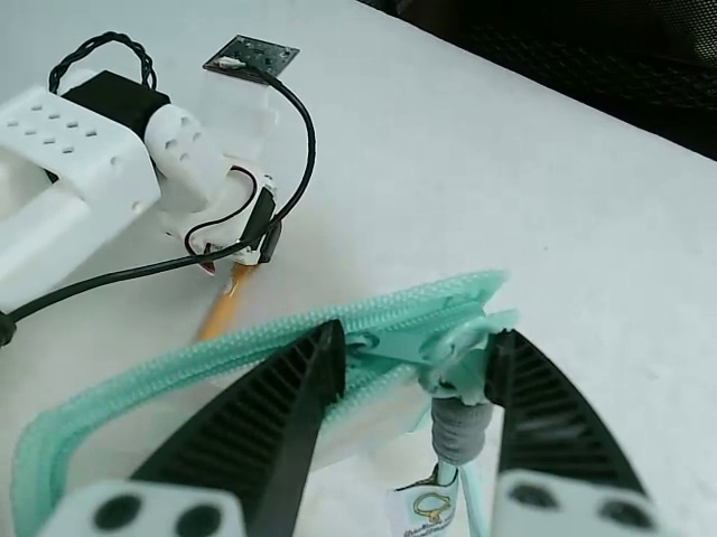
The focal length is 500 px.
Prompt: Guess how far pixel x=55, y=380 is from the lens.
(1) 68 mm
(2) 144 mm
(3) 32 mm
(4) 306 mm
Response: 4

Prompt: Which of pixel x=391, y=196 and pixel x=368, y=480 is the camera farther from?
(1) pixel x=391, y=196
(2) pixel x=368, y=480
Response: 1

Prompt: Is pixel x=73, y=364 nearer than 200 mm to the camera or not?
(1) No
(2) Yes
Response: 1

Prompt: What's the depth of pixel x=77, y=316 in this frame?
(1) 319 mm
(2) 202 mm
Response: 1

